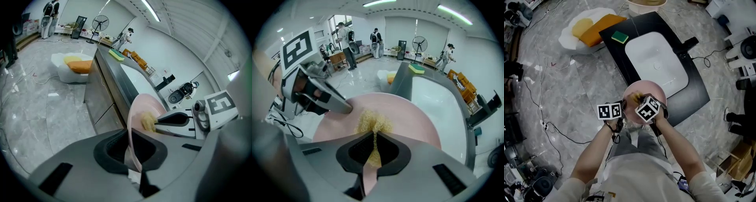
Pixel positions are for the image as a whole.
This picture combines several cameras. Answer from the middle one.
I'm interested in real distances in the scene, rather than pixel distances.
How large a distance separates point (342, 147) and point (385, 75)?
1.20m

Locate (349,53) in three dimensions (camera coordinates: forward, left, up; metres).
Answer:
(1.677, 1.018, 1.691)

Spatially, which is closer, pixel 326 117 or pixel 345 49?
pixel 326 117

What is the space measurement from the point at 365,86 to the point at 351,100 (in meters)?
1.36

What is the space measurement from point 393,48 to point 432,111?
3.94 metres

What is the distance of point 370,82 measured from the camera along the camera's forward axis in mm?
1513

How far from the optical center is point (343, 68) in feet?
7.38

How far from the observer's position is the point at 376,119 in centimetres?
11.9

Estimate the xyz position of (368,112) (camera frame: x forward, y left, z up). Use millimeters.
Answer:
(131, 20, -25)

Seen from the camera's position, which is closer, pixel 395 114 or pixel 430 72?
pixel 395 114

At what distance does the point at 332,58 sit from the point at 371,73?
182.3 centimetres

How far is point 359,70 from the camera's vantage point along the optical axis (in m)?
1.96

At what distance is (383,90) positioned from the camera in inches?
44.65

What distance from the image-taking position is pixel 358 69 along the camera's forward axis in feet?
6.77

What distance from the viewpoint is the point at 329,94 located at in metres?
0.08

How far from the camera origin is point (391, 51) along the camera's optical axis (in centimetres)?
273.4

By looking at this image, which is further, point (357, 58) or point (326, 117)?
point (357, 58)
